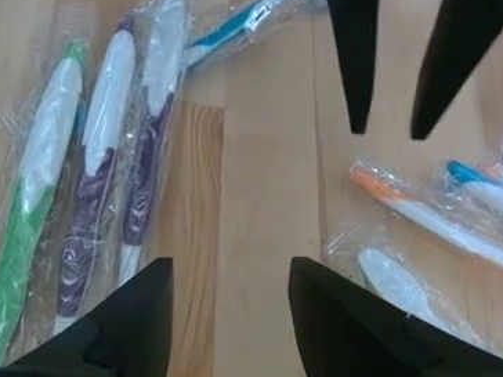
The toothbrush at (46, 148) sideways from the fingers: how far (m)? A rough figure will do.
0.06m left
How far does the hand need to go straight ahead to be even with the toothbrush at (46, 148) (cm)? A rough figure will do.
6cm
